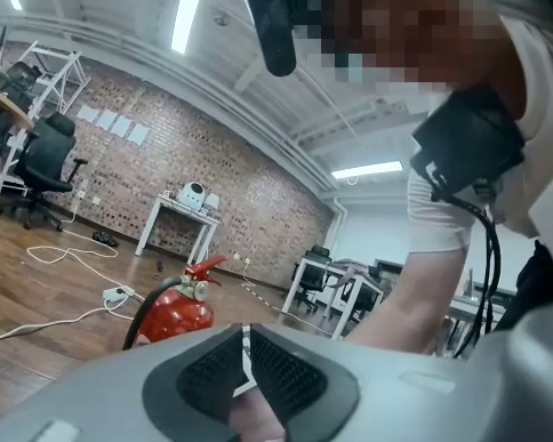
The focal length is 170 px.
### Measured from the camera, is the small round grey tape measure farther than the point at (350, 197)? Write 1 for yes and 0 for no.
not in the image

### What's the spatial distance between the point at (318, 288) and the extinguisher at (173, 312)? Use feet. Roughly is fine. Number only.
8

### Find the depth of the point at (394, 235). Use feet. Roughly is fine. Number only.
10

